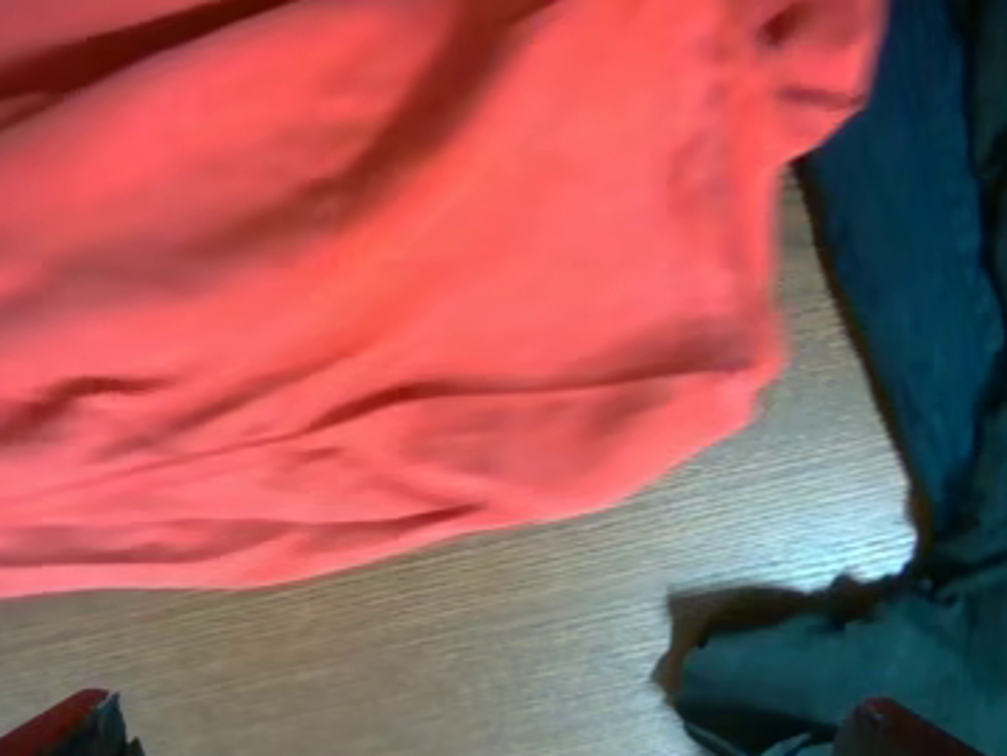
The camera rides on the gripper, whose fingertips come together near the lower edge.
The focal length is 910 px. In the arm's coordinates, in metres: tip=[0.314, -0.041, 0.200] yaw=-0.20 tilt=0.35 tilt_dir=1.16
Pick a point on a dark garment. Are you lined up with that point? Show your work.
Dark garment: at (888, 174)
Where the gripper would land: (434, 467)
Error right in the image ≈ 0.143 m
Error up in the image ≈ 0.095 m
Image right, in the arm's axes = (cos(yaw), sin(yaw)) = (cos(-0.20), sin(-0.20)) = (0.980, -0.199)
Image up, in the arm's axes = (-sin(yaw), cos(yaw)) = (0.199, 0.980)
Move = error right × image right + error up × image up = 0.143 × (0.980, -0.199) + 0.095 × (0.199, 0.980) = (0.159, 0.065) m
Goal = tip + move = (0.314, -0.041) + (0.159, 0.065) = (0.473, 0.024) m
Length of the move = √(0.159² + 0.065²) = 0.172 m
Lined up (within 0.02 m)? 0.172 ≥ 0.02, so no
